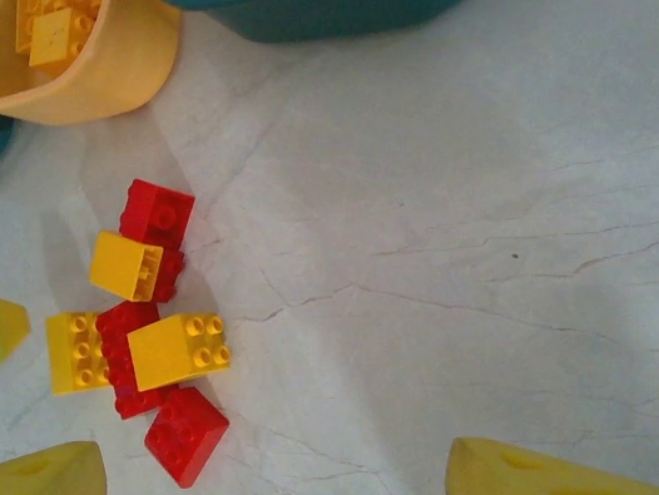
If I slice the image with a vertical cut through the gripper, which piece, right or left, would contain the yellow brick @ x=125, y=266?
left
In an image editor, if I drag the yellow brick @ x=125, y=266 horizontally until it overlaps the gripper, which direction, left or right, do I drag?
right
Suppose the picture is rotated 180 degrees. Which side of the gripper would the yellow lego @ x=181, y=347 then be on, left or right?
right
